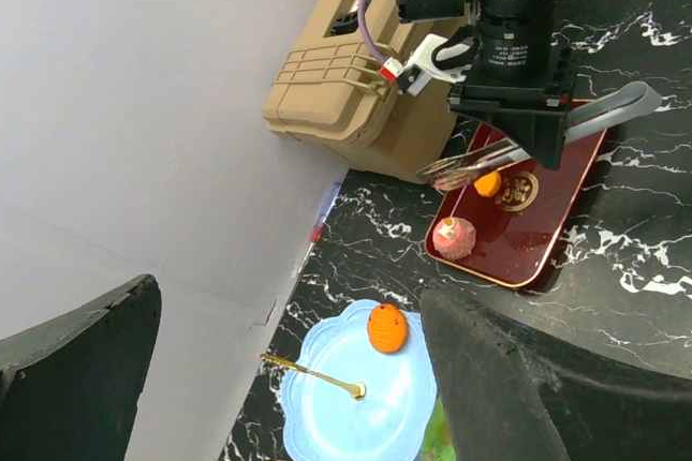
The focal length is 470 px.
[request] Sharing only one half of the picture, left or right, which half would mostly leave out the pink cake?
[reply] Left
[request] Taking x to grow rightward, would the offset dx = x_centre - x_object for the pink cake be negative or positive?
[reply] Negative
